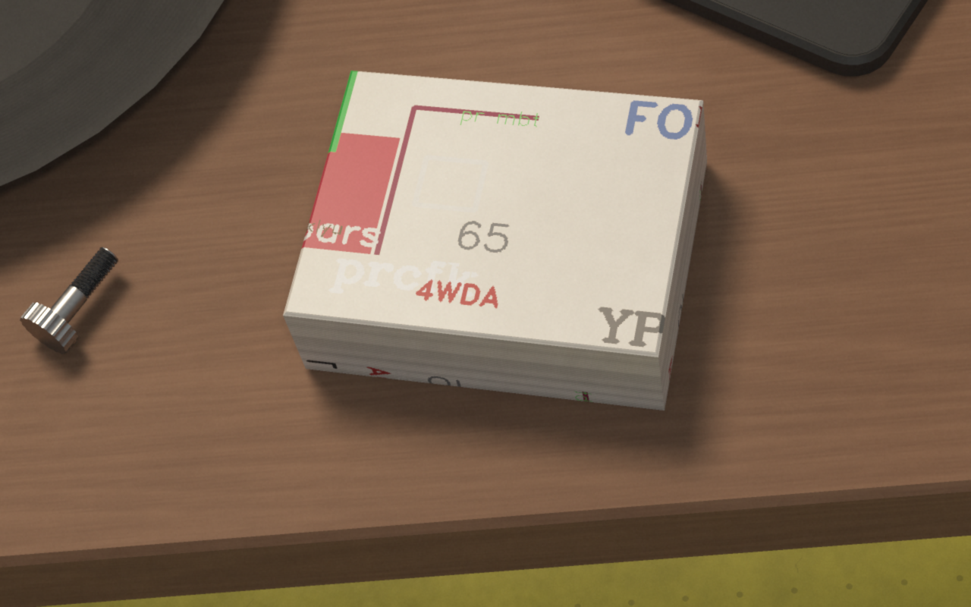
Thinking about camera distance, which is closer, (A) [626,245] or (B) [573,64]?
(A) [626,245]

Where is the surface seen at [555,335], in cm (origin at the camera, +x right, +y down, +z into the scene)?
(1.6, 0.7, 47.6)

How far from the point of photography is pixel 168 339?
52.2cm

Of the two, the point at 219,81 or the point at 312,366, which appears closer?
the point at 312,366

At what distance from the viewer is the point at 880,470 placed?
480 millimetres

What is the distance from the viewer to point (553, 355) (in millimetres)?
480

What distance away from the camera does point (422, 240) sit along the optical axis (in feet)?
1.620

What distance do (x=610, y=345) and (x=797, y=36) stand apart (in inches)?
4.42

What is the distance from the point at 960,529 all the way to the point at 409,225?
15.1cm

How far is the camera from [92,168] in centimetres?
55.3

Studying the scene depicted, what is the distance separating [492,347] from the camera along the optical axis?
1.582ft

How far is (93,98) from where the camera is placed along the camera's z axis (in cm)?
54.3

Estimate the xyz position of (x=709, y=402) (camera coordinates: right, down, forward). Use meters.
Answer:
(0.054, 0.024, 0.494)

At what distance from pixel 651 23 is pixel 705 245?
72 millimetres

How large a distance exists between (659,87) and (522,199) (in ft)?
0.220

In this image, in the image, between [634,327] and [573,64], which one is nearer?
[634,327]

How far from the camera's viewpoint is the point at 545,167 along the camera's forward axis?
19.68 inches

